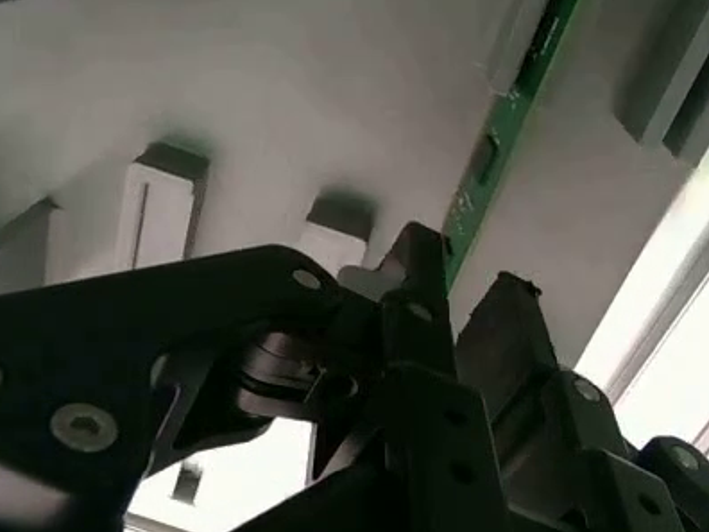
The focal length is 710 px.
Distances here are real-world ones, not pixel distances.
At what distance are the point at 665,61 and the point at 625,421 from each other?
122mm

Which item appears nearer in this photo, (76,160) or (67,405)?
(67,405)

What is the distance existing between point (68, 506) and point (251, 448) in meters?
0.192

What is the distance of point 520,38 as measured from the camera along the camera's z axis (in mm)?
153

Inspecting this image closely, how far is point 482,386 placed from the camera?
5.41 inches

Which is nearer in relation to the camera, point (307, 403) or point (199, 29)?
point (307, 403)

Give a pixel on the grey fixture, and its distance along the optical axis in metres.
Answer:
[167,206], 0.195 metres

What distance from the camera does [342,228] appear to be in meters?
0.192

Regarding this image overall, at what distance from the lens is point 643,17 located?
166 millimetres

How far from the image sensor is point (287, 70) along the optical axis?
183mm

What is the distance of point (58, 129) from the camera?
200 mm

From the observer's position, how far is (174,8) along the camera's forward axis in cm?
18.1

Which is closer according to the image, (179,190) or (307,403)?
(307,403)

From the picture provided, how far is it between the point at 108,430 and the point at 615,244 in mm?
155

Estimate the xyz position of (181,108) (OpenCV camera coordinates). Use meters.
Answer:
(-0.044, -0.040, 0.192)

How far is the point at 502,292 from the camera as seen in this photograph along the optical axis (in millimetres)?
152

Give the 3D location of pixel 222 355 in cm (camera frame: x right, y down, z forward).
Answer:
(-1.8, 1.3, 10.2)

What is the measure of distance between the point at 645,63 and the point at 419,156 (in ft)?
0.196
